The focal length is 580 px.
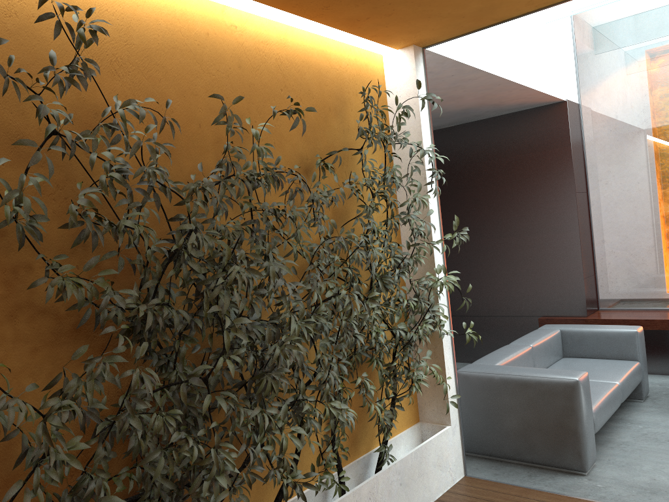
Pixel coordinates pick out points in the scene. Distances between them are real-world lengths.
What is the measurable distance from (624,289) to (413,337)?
4246 mm

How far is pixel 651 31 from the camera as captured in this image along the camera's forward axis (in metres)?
6.22

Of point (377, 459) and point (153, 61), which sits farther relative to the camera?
point (377, 459)

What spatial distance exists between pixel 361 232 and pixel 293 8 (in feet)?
4.58

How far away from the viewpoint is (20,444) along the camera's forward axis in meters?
2.07

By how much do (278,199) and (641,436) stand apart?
341 cm

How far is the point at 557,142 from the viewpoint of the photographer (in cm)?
646

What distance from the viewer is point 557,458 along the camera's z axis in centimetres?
397

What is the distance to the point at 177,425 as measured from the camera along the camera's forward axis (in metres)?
2.36

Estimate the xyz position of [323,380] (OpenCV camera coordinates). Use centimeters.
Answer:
(-5, 62, 278)

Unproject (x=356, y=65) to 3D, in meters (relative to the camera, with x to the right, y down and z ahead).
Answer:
(0.14, -1.22, 3.81)

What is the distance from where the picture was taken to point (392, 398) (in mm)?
3438

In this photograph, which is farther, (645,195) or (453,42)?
(645,195)

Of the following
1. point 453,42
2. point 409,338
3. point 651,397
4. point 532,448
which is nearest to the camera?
point 409,338

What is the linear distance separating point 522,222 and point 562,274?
0.74 meters

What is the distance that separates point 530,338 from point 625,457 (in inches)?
53.9

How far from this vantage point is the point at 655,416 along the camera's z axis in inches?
191

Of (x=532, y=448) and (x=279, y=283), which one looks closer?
(x=279, y=283)

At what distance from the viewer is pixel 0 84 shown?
210cm

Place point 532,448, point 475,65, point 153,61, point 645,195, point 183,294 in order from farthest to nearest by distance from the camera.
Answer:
point 645,195 > point 475,65 > point 532,448 > point 153,61 > point 183,294

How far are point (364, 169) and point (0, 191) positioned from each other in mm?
2079

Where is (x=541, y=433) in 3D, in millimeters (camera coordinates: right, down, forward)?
(1438, 1266, 4016)

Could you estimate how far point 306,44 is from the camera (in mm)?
3436
